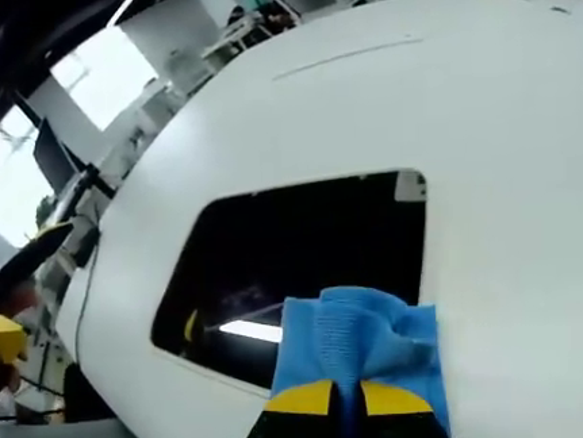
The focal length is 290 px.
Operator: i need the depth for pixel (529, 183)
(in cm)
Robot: ~13.6 cm.
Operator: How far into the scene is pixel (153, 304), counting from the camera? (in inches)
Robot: ~10.3 in.
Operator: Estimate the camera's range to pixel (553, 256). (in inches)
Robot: ~4.1 in.
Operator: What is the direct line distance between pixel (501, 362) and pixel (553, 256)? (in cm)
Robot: ~6.8 cm.
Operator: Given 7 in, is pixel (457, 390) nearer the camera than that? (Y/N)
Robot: Y.
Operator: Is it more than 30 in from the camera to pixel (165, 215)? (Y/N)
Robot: N.
